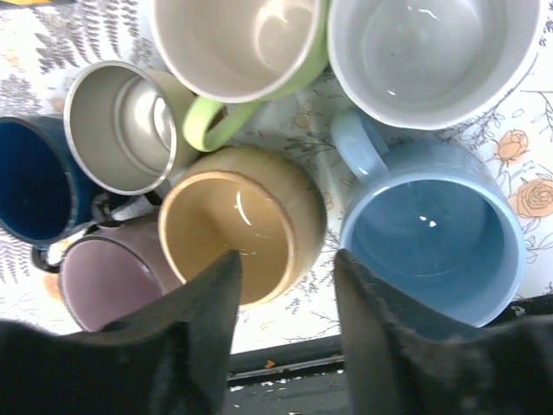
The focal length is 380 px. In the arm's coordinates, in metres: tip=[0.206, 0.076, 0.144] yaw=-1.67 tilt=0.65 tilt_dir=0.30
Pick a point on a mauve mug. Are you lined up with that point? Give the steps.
Mauve mug: at (116, 274)
Going straight down, the gripper lands at: (342, 184)
Gap right in the picture ≈ -0.176 m
Gap up in the picture ≈ -0.074 m
Picture right, in the arm's axes = (cos(yaw), sin(yaw)) = (cos(-1.67), sin(-1.67)) = (-0.099, -0.995)
Picture up, in the arm's axes = (-sin(yaw), cos(yaw)) = (0.995, -0.099)
Move = gap right × picture right + gap up × picture up = -0.176 × (-0.099, -0.995) + (-0.074) × (0.995, -0.099) = (-0.056, 0.182) m
Goal = tip + move = (0.206, 0.076) + (-0.056, 0.182) = (0.150, 0.258) m
Length of the move = √((-0.056)² + 0.182²) = 0.190 m
Lined up (within 0.02 m)? 0.190 ≥ 0.02, so no
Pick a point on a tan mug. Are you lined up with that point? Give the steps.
Tan mug: at (243, 205)
Going straight down, the gripper lands at: (342, 184)
Gap right in the picture ≈ -0.074 m
Gap up in the picture ≈ -0.016 m
Picture right, in the arm's axes = (cos(yaw), sin(yaw)) = (cos(-1.67), sin(-1.67)) = (-0.099, -0.995)
Picture up, in the arm's axes = (-sin(yaw), cos(yaw)) = (0.995, -0.099)
Move = gap right × picture right + gap up × picture up = -0.074 × (-0.099, -0.995) + (-0.016) × (0.995, -0.099) = (-0.009, 0.075) m
Goal = tip + move = (0.206, 0.076) + (-0.009, 0.075) = (0.197, 0.151) m
Length of the move = √((-0.009)² + 0.075²) = 0.076 m
Lined up (within 0.02 m)? 0.076 ≥ 0.02, so no
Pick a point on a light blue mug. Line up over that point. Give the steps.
Light blue mug: at (431, 229)
Going straight down, the gripper lands at: (342, 184)
Gap right in the picture ≈ 0.065 m
Gap up in the picture ≈ -0.029 m
Picture right, in the arm's axes = (cos(yaw), sin(yaw)) = (cos(-1.67), sin(-1.67)) = (-0.099, -0.995)
Picture up, in the arm's axes = (-sin(yaw), cos(yaw)) = (0.995, -0.099)
Move = gap right × picture right + gap up × picture up = 0.065 × (-0.099, -0.995) + (-0.029) × (0.995, -0.099) = (-0.035, -0.062) m
Goal = tip + move = (0.206, 0.076) + (-0.035, -0.062) = (0.171, 0.014) m
Length of the move = √((-0.035)² + (-0.062)²) = 0.071 m
Lined up before the move (within 0.02 m)? 0.071 ≥ 0.02, so no
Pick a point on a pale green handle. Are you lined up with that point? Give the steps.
Pale green handle: at (205, 138)
Going straight down, the gripper lands at: (342, 184)
Gap right in the picture ≈ -0.070 m
Gap up in the picture ≈ 0.039 m
Picture right, in the arm's axes = (cos(yaw), sin(yaw)) = (cos(-1.67), sin(-1.67)) = (-0.099, -0.995)
Picture up, in the arm's axes = (-sin(yaw), cos(yaw)) = (0.995, -0.099)
Move = gap right × picture right + gap up × picture up = -0.070 × (-0.099, -0.995) + 0.039 × (0.995, -0.099) = (0.046, 0.066) m
Goal = tip + move = (0.206, 0.076) + (0.046, 0.066) = (0.252, 0.142) m
Length of the move = √(0.046² + 0.066²) = 0.080 m
Lined up (within 0.02 m)? 0.080 ≥ 0.02, so no
